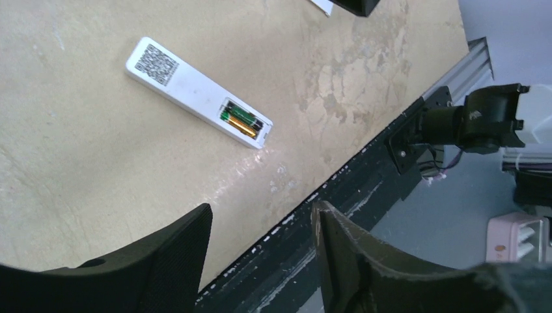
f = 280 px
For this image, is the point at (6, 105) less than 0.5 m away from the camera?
Yes
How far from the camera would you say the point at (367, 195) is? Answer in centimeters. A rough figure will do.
42 cm
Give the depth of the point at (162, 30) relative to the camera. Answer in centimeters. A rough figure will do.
26 cm
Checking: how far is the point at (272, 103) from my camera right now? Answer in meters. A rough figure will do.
0.33 m
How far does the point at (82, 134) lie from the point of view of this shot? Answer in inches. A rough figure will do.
9 in
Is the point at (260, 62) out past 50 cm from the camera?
No
